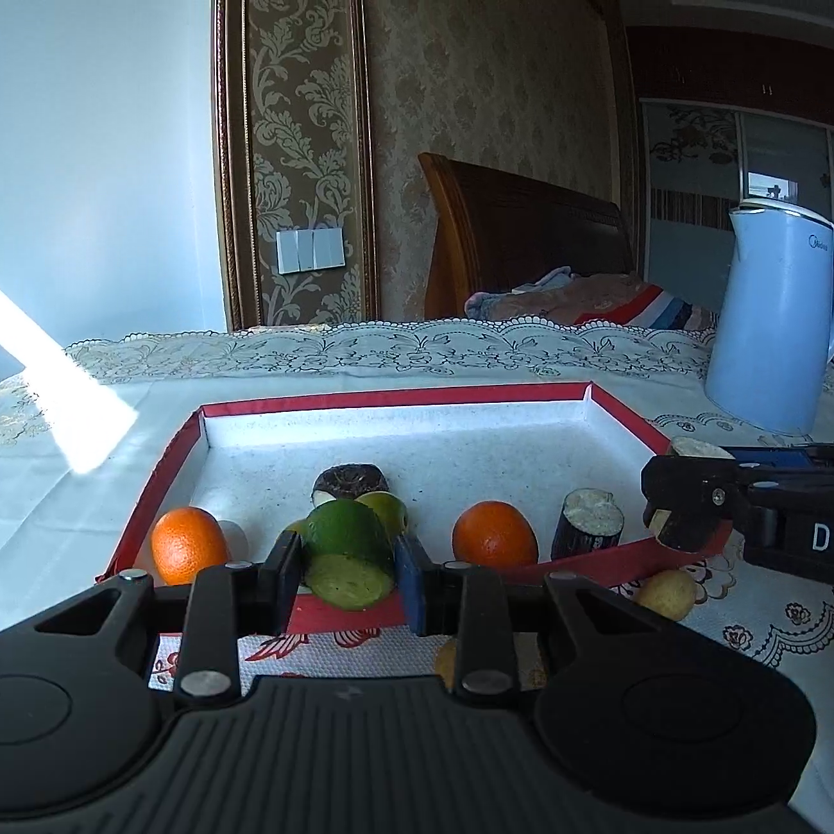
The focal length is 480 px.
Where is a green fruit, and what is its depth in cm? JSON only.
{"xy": [351, 571], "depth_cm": 13.5}
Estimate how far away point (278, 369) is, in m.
0.523
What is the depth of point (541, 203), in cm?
153.8
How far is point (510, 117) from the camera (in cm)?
141.1
